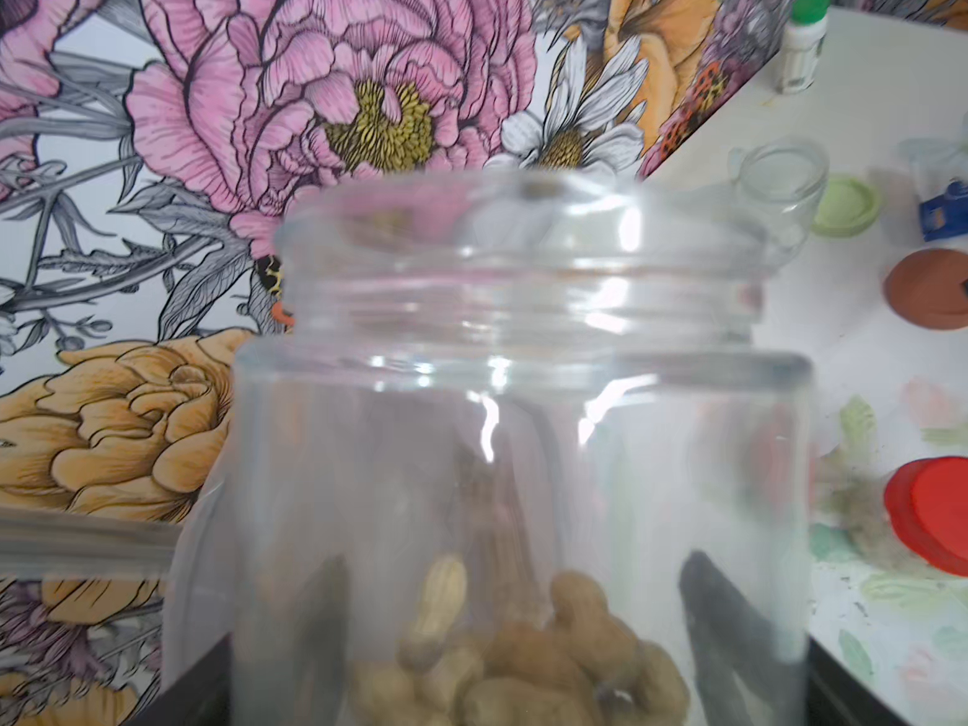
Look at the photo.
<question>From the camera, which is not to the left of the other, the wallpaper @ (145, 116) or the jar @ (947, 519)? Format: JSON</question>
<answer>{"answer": "the jar"}</answer>
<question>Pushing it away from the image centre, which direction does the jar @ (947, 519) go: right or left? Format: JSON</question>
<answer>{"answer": "right"}</answer>
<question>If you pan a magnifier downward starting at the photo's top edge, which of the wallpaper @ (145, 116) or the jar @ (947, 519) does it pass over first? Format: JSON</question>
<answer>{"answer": "the wallpaper"}</answer>
